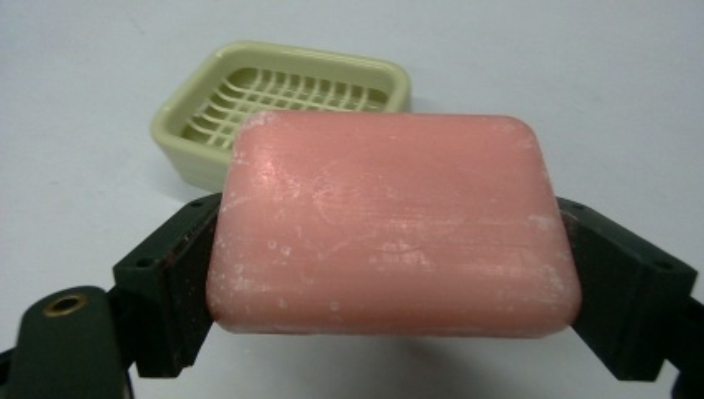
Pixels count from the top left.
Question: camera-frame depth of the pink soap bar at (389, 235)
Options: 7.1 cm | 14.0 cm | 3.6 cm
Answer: 7.1 cm

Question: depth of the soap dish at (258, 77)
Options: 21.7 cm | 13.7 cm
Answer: 21.7 cm

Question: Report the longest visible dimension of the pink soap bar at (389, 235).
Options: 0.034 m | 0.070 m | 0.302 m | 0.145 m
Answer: 0.070 m

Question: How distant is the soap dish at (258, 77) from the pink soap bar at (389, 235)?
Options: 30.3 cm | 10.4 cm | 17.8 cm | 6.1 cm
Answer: 17.8 cm

